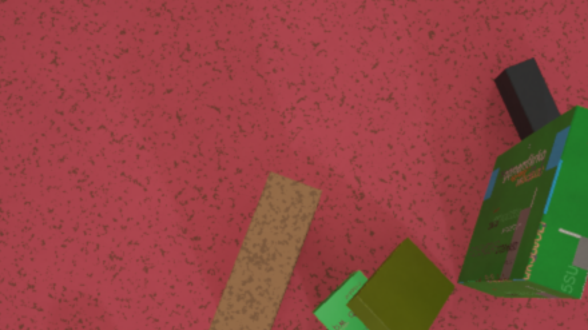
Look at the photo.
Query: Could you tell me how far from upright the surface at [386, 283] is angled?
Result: 42°
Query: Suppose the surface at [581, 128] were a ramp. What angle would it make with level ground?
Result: 0°
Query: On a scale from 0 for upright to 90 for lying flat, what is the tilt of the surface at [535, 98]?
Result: 90°
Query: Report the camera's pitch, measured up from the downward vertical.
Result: 12°
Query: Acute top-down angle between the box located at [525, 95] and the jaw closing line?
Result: 67°
